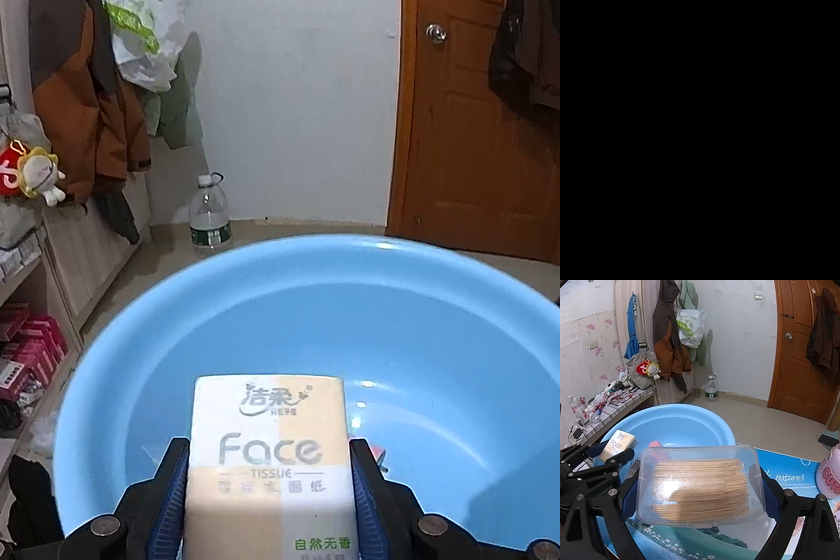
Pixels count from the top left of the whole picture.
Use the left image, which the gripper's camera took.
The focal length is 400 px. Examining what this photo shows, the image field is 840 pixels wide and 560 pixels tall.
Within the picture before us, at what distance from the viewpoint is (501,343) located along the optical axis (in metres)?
0.21

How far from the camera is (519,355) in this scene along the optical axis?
19.6cm

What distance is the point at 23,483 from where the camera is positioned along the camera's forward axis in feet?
2.18

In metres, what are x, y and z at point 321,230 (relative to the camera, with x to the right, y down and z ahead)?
(0.168, -0.203, 1.627)

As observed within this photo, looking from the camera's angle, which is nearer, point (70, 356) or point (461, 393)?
point (461, 393)

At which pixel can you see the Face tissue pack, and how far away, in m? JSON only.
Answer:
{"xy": [270, 478], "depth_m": 0.093}

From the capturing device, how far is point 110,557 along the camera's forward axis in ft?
0.19

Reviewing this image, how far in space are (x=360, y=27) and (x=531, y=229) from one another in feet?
3.57

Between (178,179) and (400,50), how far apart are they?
0.99 meters

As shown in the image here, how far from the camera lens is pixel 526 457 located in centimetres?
17.3

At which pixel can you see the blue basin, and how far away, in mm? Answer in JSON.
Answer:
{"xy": [400, 322], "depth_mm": 245}

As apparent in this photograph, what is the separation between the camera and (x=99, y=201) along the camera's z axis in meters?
1.13

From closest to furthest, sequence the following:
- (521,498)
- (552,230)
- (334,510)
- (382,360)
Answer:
(334,510), (521,498), (382,360), (552,230)

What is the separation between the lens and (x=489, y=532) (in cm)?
16.1

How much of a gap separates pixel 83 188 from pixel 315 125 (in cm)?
88.0

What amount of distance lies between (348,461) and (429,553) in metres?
0.04

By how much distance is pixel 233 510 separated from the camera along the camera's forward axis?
87 mm

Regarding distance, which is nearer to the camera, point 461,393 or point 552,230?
point 461,393

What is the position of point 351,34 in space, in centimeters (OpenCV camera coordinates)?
(25.2, -88.7, 121.3)
